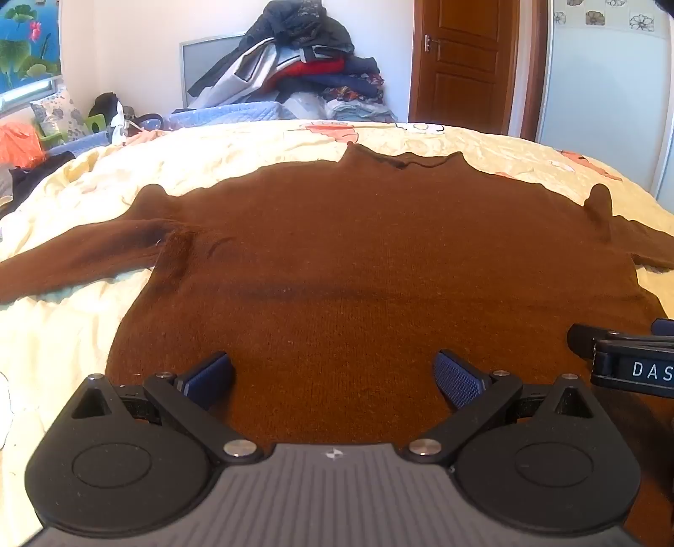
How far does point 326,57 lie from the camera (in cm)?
151.7

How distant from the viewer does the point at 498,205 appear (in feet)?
0.933

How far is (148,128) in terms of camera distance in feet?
2.611

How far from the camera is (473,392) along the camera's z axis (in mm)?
96

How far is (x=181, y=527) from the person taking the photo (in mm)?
35

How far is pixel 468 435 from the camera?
6.1 centimetres

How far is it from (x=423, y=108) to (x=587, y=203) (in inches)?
89.22

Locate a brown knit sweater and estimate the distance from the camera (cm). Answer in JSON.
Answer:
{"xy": [337, 252], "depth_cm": 21.2}

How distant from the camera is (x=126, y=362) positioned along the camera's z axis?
13.6 centimetres

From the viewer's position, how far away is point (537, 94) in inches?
41.96

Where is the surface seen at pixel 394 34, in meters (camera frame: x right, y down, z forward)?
(0.442, -1.824, 1.786)

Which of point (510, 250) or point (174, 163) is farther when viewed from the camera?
point (174, 163)

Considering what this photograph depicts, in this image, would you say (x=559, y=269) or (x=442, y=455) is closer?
(x=442, y=455)

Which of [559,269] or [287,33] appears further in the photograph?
[287,33]

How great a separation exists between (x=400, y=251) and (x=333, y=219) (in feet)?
0.215

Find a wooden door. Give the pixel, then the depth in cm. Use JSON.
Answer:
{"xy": [463, 62], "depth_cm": 189.5}

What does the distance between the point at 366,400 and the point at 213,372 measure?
64 millimetres

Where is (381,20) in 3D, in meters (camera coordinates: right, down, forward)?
(0.341, -1.898, 1.711)

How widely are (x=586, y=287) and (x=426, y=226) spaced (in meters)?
0.141

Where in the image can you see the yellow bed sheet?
(63, 357)
